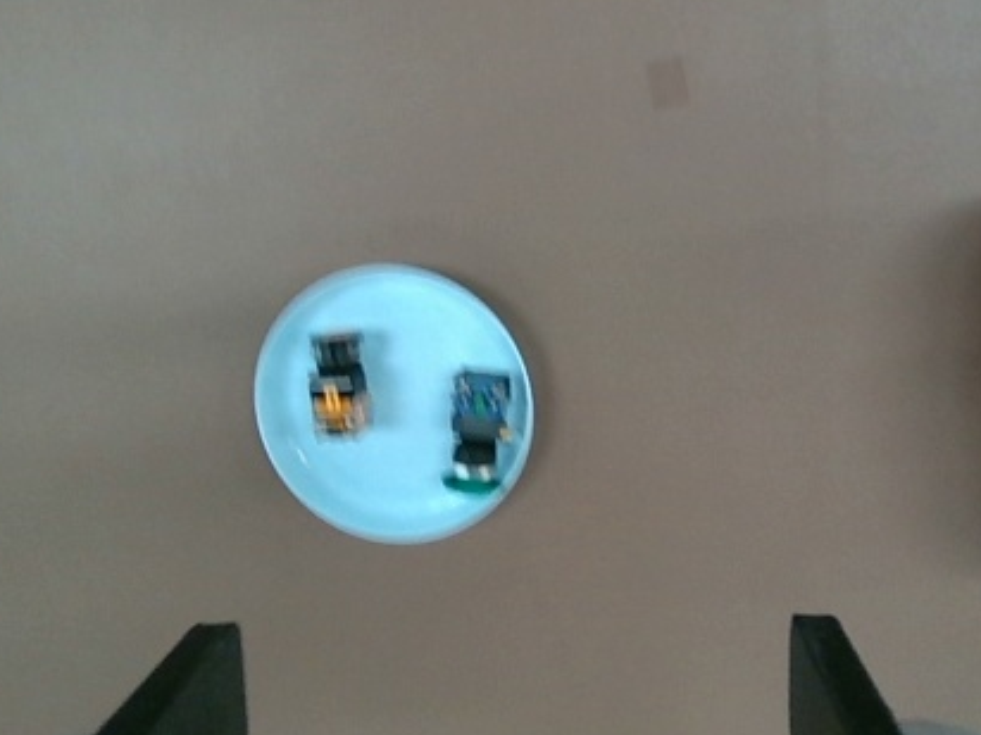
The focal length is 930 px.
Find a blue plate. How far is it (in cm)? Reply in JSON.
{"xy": [375, 481], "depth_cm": 62.6}
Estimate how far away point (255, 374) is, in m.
0.60
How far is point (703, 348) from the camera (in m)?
0.60
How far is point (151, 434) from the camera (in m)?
0.64
